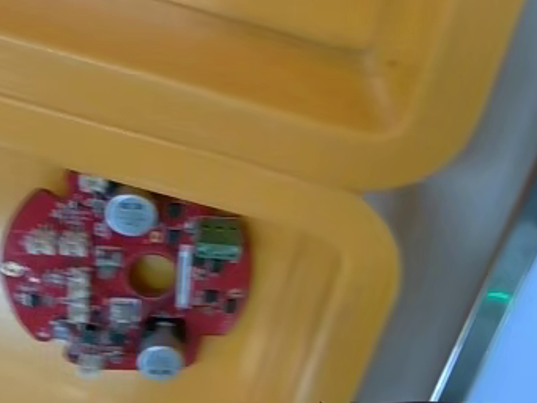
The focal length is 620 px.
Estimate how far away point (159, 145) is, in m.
0.151
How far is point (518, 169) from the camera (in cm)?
22.1
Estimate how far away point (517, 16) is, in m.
0.138
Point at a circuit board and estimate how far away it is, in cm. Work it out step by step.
Location: (79, 266)
Edges: (2, 250), (239, 314)
Span in the image = √((239 − 2)² + (314 − 250)²) = 245 px
Real span ≈ 9.1 cm
Distance from the camera = focal length × real span / span in the image = 620 × 9.1 / 245 = 23.0 cm
